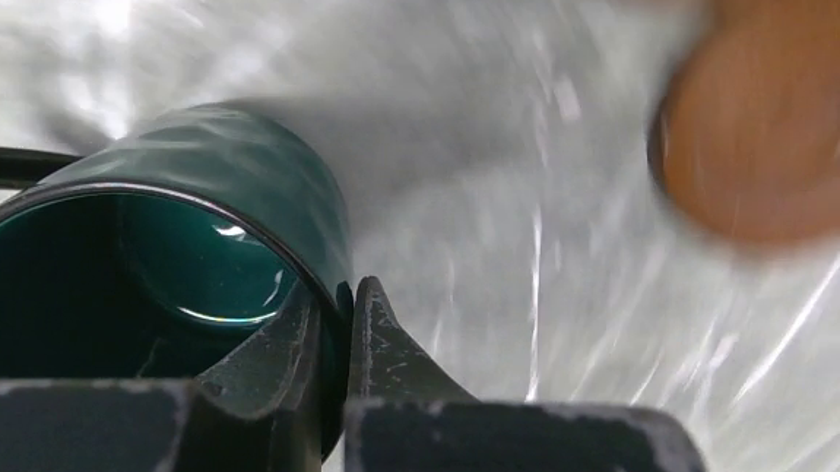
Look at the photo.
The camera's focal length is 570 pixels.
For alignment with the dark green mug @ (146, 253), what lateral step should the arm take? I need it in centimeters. 6.4 centimeters to the left
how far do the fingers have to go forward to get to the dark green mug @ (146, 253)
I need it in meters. 0.023 meters
